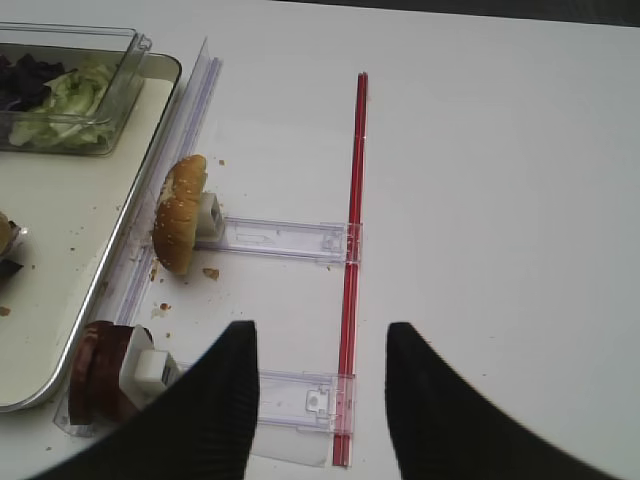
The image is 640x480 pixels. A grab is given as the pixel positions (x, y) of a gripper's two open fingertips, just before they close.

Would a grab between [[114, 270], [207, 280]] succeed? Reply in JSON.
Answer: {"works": false, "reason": "misses"}

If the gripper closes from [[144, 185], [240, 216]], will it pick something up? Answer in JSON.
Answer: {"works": true}

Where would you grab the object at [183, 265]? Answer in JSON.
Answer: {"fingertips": [[149, 208], [220, 217]]}

